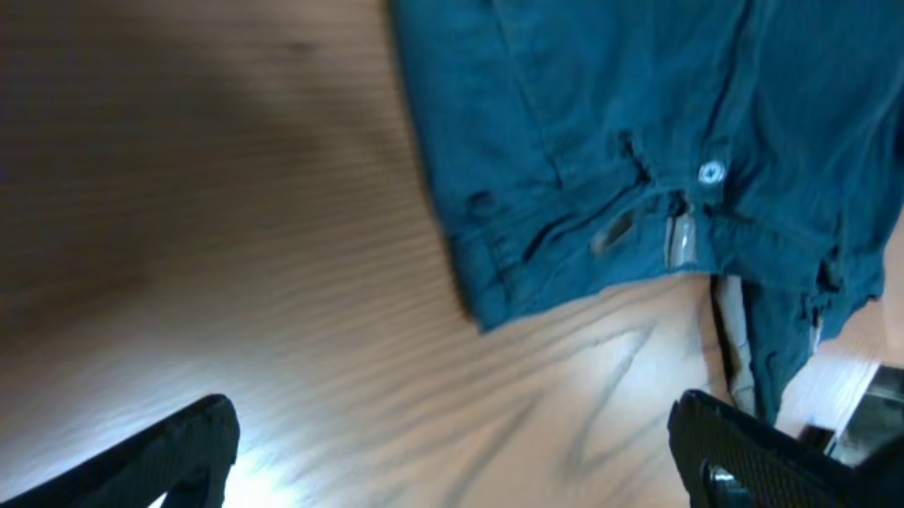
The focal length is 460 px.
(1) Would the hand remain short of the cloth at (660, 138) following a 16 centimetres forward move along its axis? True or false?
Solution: true
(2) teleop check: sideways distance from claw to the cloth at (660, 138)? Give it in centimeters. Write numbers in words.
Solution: right: twelve centimetres
